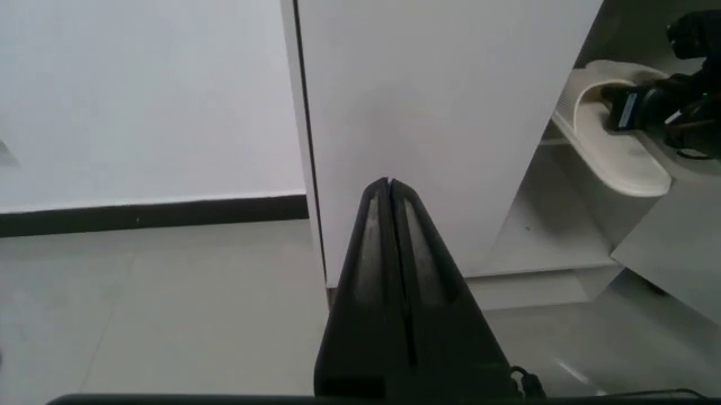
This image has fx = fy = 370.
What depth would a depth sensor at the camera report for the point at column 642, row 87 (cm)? 40.1
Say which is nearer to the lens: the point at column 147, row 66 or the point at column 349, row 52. point at column 349, row 52
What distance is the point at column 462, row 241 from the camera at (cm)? 54.2
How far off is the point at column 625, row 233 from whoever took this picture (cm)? 62.9
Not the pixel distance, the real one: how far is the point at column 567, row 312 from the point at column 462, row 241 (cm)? 38.1
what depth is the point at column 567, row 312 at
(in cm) 74.2
